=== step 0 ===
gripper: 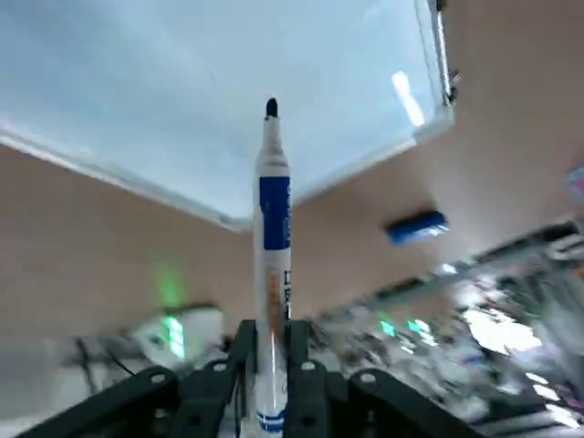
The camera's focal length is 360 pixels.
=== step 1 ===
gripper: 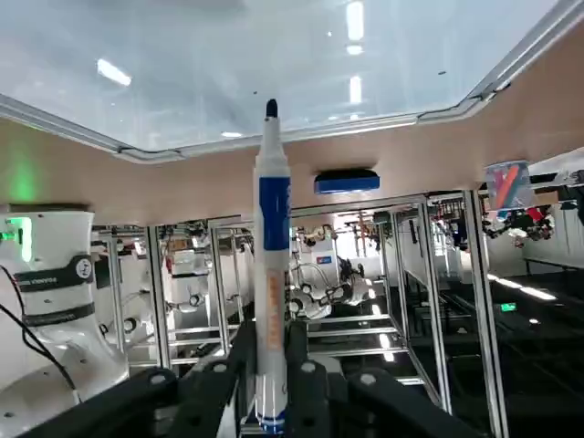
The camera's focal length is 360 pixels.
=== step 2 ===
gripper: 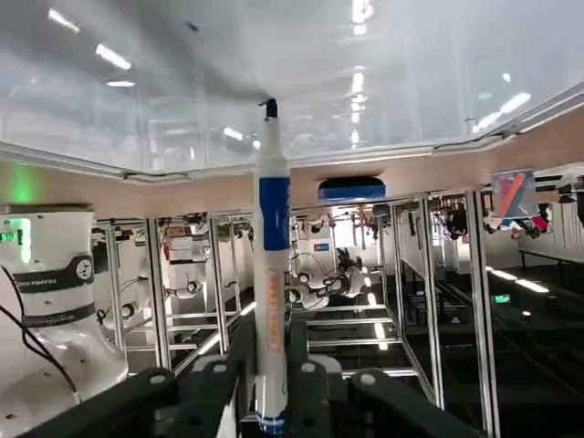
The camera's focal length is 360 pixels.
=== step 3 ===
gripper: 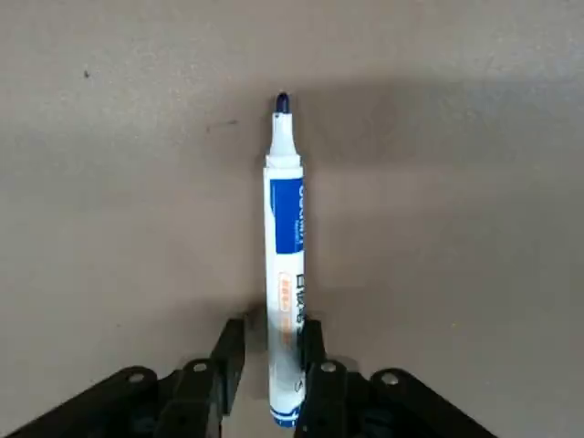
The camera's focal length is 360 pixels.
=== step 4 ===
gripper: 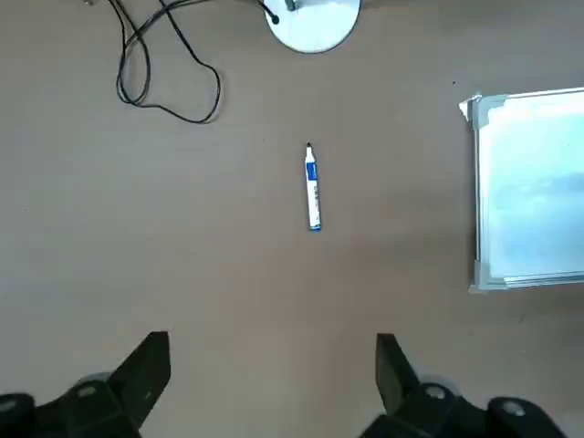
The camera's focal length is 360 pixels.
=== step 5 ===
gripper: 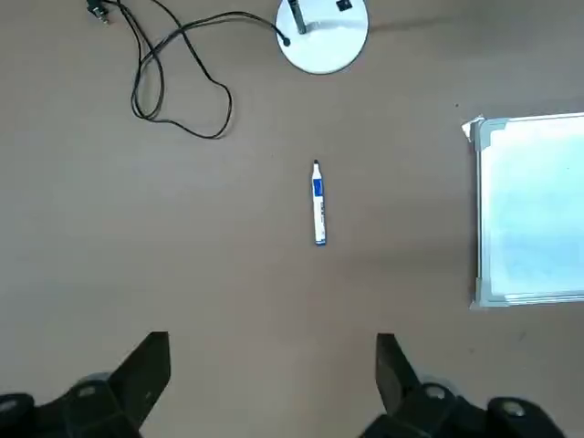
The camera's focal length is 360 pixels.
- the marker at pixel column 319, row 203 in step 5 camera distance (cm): 56.5
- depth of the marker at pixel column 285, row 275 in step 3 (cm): 13.5
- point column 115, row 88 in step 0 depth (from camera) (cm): 23.8
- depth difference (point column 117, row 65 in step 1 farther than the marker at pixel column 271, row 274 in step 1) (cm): 3.4
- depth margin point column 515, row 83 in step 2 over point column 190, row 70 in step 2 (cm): 3.8
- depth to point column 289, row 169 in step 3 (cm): 12.6
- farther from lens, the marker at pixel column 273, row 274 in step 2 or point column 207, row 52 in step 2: marker at pixel column 273, row 274 in step 2
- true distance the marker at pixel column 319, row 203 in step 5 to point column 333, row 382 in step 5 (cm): 31.2
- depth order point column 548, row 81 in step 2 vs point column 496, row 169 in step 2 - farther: point column 496, row 169 in step 2
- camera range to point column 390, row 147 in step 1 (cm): 46.0
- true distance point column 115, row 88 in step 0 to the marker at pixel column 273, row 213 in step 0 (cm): 17.9
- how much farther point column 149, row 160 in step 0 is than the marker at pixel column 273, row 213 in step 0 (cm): 18.7
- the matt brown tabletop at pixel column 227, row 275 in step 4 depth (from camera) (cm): 58.8
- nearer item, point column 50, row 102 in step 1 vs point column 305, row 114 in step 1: point column 50, row 102 in step 1
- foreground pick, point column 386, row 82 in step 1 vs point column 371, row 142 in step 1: point column 386, row 82 in step 1
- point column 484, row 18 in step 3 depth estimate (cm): 12.3
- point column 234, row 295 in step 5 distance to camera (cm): 59.9
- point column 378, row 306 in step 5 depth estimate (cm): 58.9
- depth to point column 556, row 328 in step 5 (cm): 57.9
